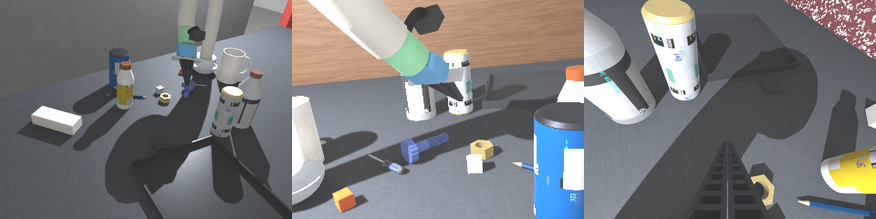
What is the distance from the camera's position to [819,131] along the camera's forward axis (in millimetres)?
241

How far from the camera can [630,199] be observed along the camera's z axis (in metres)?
0.15

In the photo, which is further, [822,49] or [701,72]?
[822,49]

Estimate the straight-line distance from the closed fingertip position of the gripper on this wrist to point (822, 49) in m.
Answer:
0.47

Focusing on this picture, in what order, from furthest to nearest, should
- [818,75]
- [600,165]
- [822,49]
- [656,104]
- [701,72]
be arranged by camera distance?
[822,49] > [818,75] > [701,72] > [656,104] > [600,165]

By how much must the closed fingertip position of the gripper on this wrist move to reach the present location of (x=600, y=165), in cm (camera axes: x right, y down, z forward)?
(-16.2, 3.7, 3.8)

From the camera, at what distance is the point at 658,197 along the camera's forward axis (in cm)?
15.5

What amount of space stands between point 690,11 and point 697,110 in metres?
0.14

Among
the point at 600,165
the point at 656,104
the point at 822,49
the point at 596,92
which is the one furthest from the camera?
the point at 822,49

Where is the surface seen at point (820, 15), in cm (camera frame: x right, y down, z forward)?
(36.2, -37.4, 50.9)

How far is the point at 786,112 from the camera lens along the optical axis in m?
0.25

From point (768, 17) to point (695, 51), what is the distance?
0.45 metres

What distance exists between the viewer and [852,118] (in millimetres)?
270

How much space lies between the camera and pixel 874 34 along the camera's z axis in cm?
40.7

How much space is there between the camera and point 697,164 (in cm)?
18.0

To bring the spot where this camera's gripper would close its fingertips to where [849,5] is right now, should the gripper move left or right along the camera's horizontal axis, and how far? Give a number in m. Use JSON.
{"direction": "right", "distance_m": 0.406}

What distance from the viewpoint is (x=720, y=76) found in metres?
0.27

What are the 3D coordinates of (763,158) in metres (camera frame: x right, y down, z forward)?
(0.052, 0.075, 0.199)

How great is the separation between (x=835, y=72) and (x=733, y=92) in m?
0.30

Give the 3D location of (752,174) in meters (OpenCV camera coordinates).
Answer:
(0.032, 0.094, 0.183)

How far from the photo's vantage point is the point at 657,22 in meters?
0.12

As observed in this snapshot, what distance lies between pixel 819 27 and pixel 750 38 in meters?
0.34

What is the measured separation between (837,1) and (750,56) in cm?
43.2

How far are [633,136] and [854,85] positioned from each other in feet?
1.63

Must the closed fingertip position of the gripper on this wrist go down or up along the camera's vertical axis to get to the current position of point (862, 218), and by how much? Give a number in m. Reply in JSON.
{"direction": "down", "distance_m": 0.114}

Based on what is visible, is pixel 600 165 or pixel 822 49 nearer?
pixel 600 165
